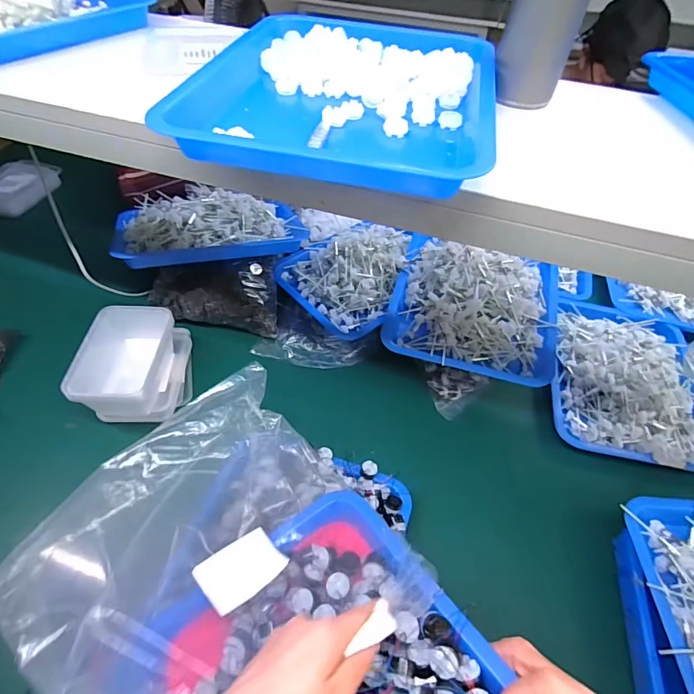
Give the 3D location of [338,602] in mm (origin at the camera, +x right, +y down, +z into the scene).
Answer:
(-8, 227, 384)

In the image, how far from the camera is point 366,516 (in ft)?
1.440

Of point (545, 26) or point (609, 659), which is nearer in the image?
point (545, 26)

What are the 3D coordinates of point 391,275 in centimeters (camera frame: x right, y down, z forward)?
(8.0, -12.8, 77.3)

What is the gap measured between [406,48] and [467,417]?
1.708 ft

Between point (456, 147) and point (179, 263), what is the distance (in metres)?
0.522

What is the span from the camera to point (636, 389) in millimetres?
675

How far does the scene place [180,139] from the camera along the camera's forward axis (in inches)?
12.93

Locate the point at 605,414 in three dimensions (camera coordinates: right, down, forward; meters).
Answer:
(0.408, 0.107, 0.682)

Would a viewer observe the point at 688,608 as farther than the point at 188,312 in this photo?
No

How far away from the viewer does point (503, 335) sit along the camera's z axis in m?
0.652

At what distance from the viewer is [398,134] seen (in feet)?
1.256

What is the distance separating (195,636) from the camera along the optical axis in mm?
418

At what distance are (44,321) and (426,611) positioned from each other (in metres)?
0.765

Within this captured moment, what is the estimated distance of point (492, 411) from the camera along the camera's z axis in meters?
0.700

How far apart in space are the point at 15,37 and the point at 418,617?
27.77 inches

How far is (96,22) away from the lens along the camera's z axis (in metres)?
0.525

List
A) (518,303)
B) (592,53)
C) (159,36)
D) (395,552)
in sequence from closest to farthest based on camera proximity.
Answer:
(395,552) < (159,36) < (518,303) < (592,53)

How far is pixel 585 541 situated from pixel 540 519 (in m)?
0.062

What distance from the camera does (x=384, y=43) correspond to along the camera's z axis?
1.629 feet

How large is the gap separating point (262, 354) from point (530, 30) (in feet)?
1.858

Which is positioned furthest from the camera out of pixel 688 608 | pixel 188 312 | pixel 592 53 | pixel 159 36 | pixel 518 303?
pixel 592 53

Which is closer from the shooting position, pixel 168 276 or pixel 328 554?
pixel 328 554
